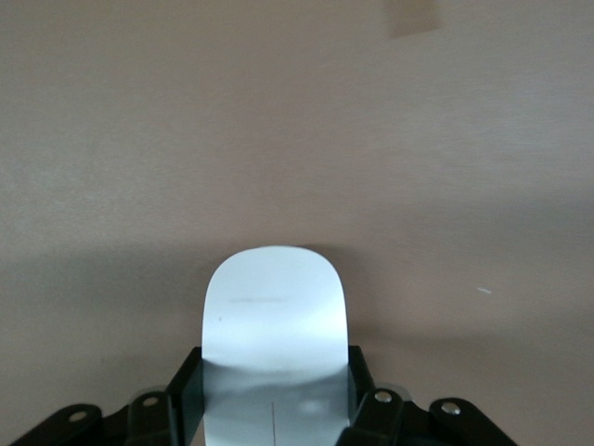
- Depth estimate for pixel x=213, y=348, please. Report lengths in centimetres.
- around 14.1 centimetres
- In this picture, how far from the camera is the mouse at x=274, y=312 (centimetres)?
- around 14.1 centimetres
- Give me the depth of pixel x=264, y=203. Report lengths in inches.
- around 6.6 inches
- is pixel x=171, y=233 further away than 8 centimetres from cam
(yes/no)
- yes
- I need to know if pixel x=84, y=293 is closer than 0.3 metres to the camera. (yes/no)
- yes
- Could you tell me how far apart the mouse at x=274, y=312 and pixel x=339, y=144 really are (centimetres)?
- around 7.9 centimetres
